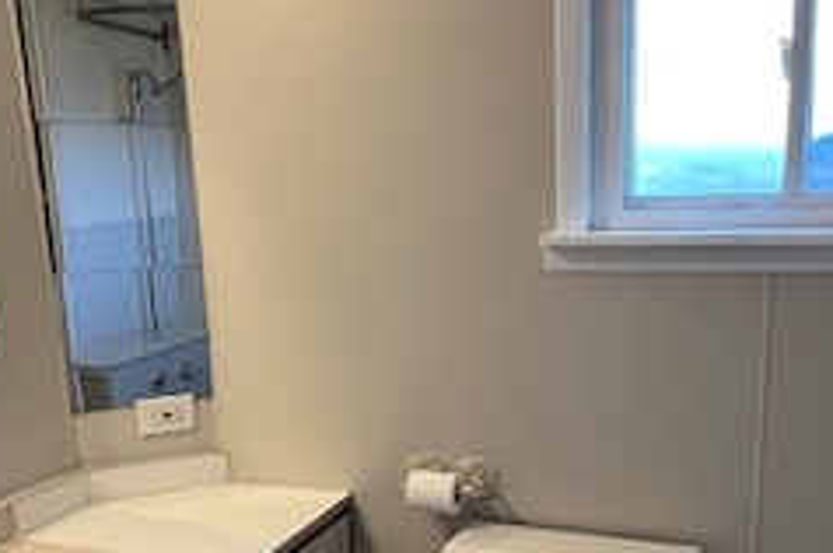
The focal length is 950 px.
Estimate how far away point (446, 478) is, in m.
2.033
